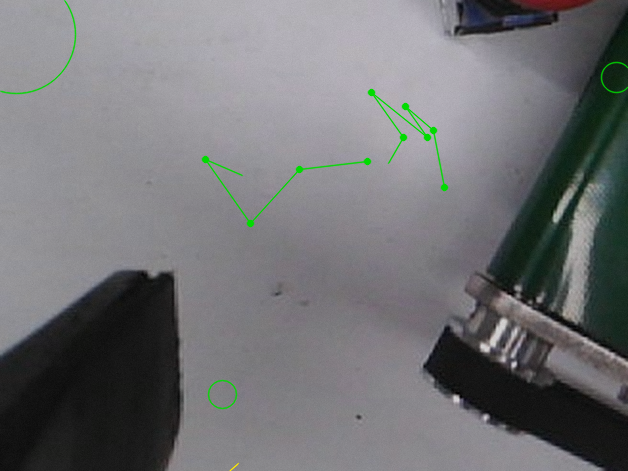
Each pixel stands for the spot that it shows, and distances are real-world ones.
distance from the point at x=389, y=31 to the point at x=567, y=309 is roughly 4 inches
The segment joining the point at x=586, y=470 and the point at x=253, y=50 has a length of 6 inches.
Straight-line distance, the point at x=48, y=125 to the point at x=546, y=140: 6 inches.
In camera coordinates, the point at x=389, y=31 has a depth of 11 inches.
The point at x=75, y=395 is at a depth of 4 inches.
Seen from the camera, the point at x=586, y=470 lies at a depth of 11 inches.
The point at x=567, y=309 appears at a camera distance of 8 inches.
